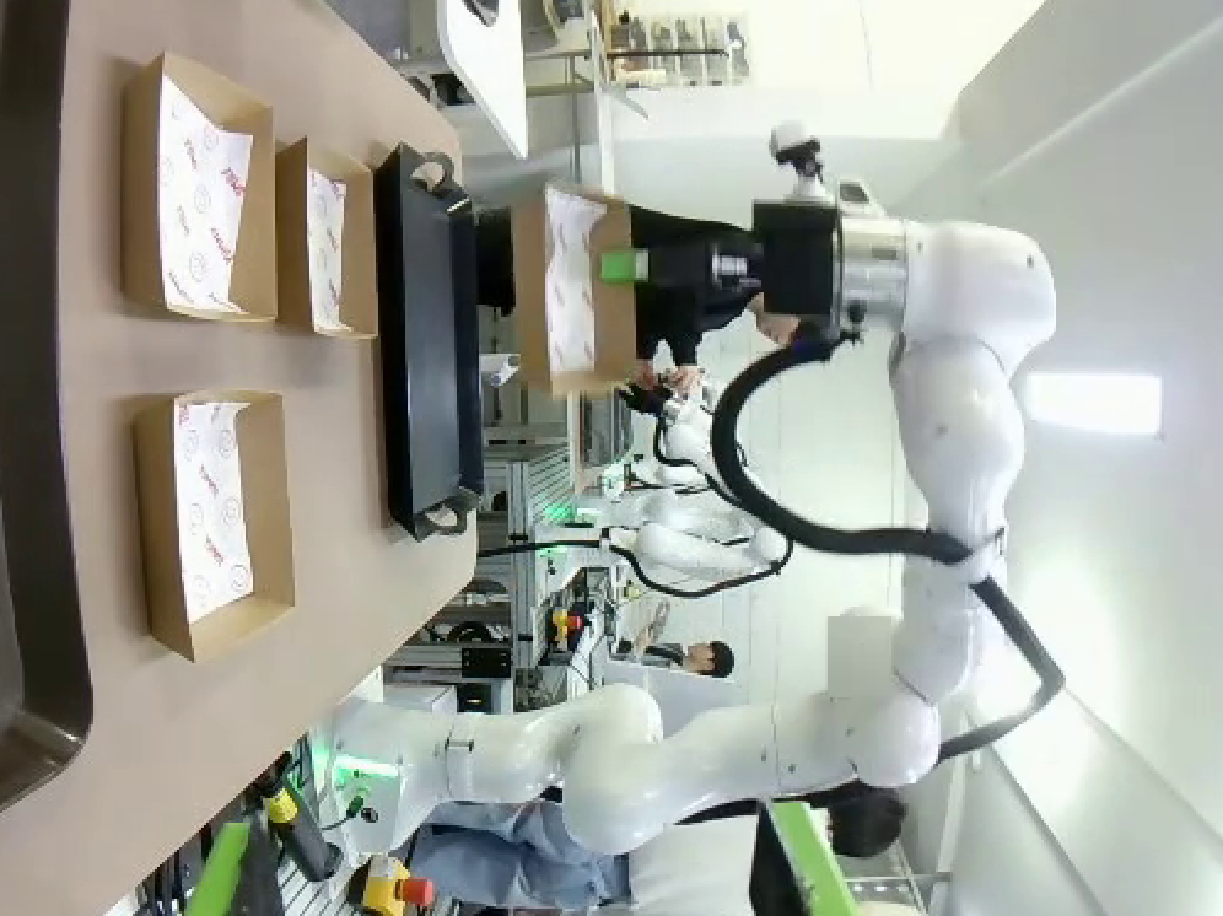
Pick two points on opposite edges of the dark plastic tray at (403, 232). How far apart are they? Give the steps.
Real span ≈ 41.4 cm
Edge pixels: (423, 155), (435, 530)
Span in pixels = √((435 - 423)² + (530 - 155)²) = 375 px
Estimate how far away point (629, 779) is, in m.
0.95
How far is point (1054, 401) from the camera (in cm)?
315.2
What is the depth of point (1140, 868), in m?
2.35
